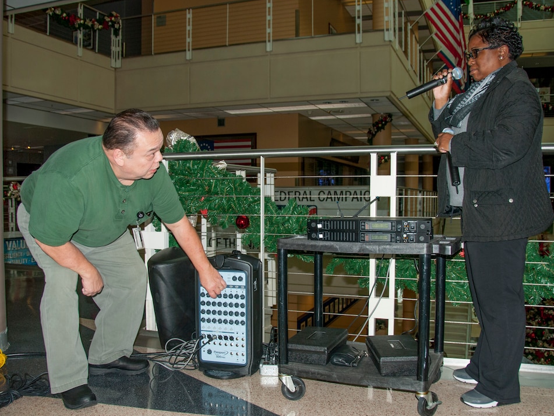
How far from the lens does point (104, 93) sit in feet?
32.9

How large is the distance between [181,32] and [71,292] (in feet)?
32.1

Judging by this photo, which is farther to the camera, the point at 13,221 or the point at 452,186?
the point at 13,221

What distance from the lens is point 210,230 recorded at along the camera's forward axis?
4.10m

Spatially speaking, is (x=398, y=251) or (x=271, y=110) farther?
(x=271, y=110)

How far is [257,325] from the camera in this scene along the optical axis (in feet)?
7.28

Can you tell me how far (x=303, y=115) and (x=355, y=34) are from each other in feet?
9.22

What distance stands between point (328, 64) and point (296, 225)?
6535 mm

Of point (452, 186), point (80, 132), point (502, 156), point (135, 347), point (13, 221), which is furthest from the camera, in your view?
point (80, 132)

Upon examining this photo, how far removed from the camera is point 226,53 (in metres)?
9.47

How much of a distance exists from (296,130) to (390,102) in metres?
2.39

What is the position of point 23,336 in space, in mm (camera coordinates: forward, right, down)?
(2919, -1539, 778)

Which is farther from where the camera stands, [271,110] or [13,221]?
[271,110]

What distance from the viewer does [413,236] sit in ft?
5.90

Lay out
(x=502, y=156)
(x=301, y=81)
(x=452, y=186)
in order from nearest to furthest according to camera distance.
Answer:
(x=502, y=156)
(x=452, y=186)
(x=301, y=81)

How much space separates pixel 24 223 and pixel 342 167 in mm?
14532

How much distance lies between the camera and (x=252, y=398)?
1.99 meters

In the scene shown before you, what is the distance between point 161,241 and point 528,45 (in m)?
14.0

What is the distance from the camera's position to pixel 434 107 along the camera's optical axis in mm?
2113

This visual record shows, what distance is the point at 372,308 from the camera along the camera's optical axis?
242 cm

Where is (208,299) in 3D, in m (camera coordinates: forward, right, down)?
(2.26, -0.32, 0.43)

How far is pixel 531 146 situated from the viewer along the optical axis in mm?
1751

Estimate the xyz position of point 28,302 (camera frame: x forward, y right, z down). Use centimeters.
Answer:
(383, -198, 75)
